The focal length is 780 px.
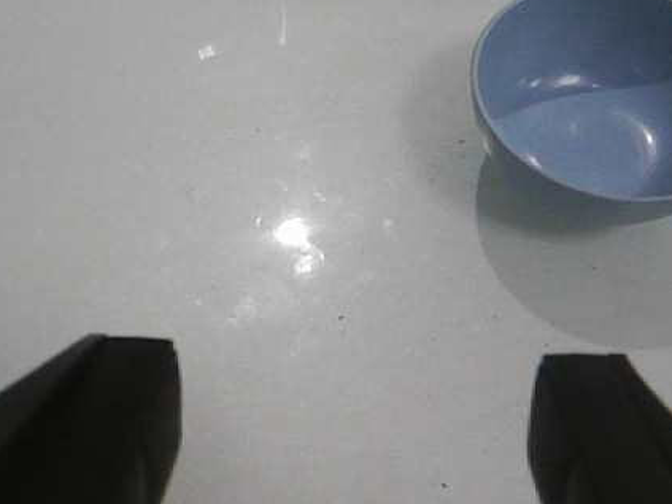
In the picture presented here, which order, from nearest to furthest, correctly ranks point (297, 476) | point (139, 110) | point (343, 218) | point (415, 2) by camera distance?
point (297, 476)
point (343, 218)
point (139, 110)
point (415, 2)

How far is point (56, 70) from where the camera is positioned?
0.442 m

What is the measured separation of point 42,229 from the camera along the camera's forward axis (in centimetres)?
39.0

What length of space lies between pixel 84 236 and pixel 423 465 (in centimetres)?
19.5

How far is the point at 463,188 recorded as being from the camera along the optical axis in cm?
39.8

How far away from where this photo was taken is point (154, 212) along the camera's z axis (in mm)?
393

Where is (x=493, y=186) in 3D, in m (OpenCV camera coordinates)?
(0.081, -0.034, 0.397)

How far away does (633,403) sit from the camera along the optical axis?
9.6 centimetres

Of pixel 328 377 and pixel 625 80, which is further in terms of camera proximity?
pixel 625 80

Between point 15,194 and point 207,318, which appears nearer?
point 207,318

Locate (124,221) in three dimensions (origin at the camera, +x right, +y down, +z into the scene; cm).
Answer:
(-10.5, -1.5, 39.1)

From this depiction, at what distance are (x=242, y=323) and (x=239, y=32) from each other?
187 millimetres

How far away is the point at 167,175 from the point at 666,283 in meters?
0.253

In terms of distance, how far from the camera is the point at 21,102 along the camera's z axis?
1.416 ft

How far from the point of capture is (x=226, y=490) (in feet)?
1.070

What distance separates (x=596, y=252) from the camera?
37.7 centimetres

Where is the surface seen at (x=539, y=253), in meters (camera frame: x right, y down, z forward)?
(0.099, 0.001, 0.377)

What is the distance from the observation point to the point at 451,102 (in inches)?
16.78

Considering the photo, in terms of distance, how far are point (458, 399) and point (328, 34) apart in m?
0.230

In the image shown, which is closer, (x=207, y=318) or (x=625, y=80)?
(x=207, y=318)

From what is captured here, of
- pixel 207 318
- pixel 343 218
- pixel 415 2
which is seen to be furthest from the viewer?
pixel 415 2

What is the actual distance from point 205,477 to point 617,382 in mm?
257

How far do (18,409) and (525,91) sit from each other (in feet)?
1.194
